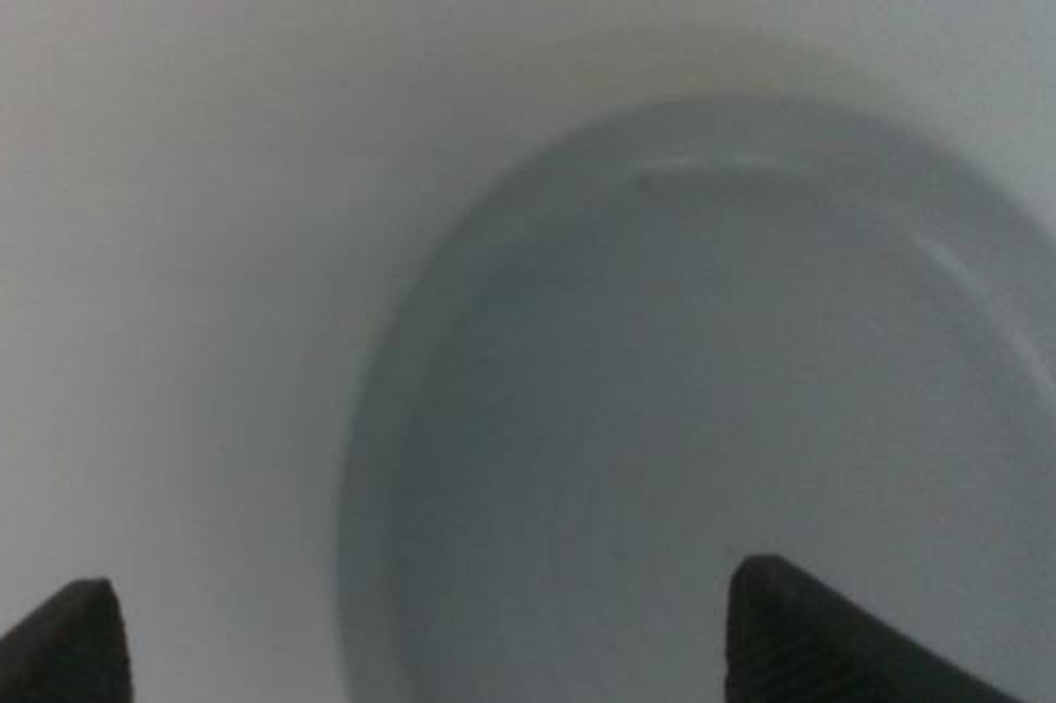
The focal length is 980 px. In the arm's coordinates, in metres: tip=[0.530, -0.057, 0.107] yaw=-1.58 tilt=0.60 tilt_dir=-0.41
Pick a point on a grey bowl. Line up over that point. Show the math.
Grey bowl: at (728, 436)
Spot straight below the gripper: (332, 609)
Gap right in the picture ≈ 0.088 m
Gap up in the picture ≈ 0.032 m
Picture right, in the arm's axes = (cos(yaw), sin(yaw)) = (cos(-1.58), sin(-1.58)) = (-0.009, -1.000)
Picture up, in the arm's axes = (-sin(yaw), cos(yaw)) = (1.000, -0.009)
Move = gap right · picture right + gap up · picture up = 0.088 · (-0.009, -1.000) + 0.032 · (1.000, -0.009) = (0.031, -0.088) m
New position = tip + move = (0.530, -0.057) + (0.031, -0.088) = (0.561, -0.145) m
Distance to move = √(0.031² + (-0.088)²) = 0.093 m
Lined up already (within 0.02 m)? 0.093 ≥ 0.02, so no
